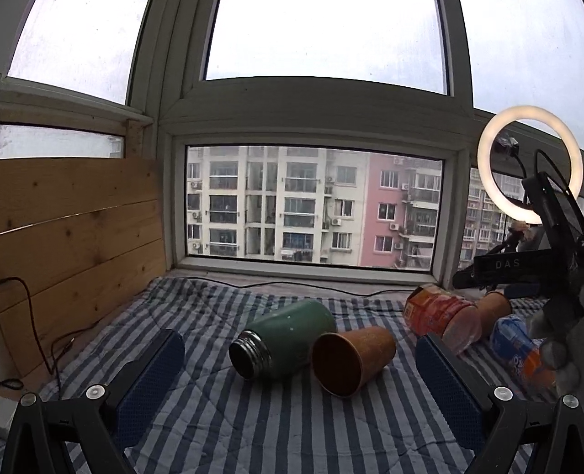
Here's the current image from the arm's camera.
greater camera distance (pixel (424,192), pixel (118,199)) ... Pixel (424,192)
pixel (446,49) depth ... 19.4 inches
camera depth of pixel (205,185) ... 26.2 inches
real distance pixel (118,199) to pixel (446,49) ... 31.4 inches
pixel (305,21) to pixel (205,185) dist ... 18.8 inches
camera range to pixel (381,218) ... 25.4 inches
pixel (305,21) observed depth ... 20.7 inches
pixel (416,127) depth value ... 20.9 inches
